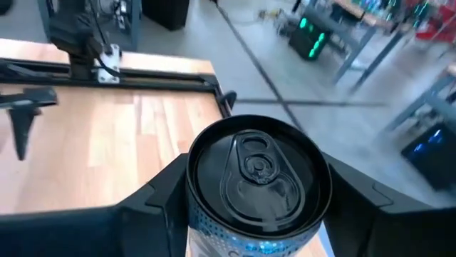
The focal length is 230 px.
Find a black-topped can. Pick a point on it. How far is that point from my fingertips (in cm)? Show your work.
Where the fingertips would meet: at (248, 167), depth ≈ 10.9 cm
Black-topped can: at (260, 186), depth ≈ 8.4 cm
Ahead = object depth − fingertip depth = 8.4 − 10.9 = -2.5 cm
Right of the fingertips ≈ 0.2 cm
Down from the fingertips ≈ 0.3 cm
Straight-line distance = √(ahead² + right² + down²) = √((-2.5)² + 0.2² + 0.3²) = 2.5 cm
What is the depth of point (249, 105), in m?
2.316
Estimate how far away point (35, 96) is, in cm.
32.7
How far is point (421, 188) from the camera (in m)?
2.228
